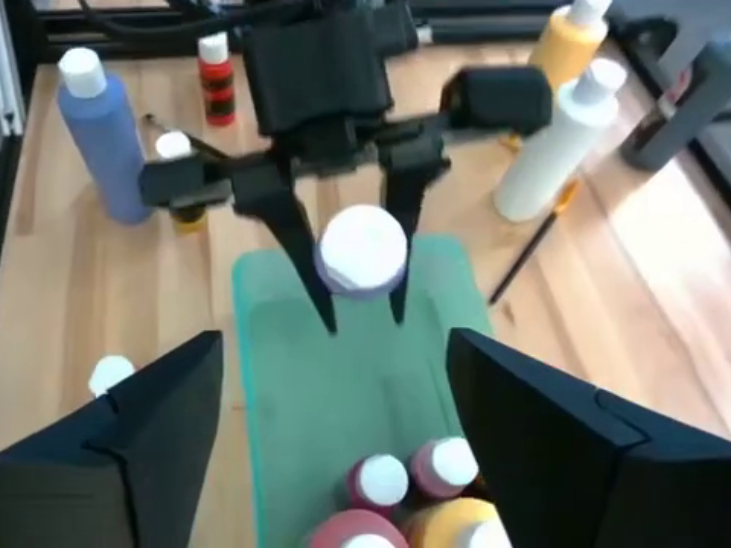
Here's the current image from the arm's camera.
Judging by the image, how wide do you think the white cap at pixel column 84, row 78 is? Roughly 2.7 centimeters
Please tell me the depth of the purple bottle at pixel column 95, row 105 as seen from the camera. Roughly 35.2 centimeters
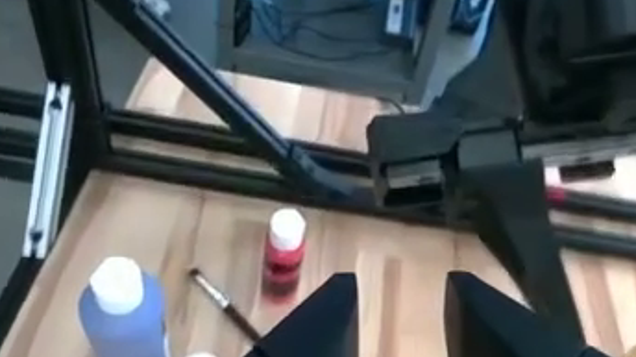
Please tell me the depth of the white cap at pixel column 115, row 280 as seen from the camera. Roughly 34.7 centimeters
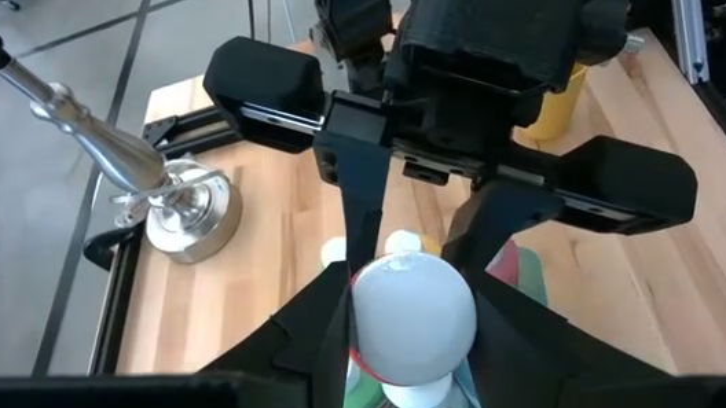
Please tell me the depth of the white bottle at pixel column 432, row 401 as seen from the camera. Roughly 28.9 centimeters
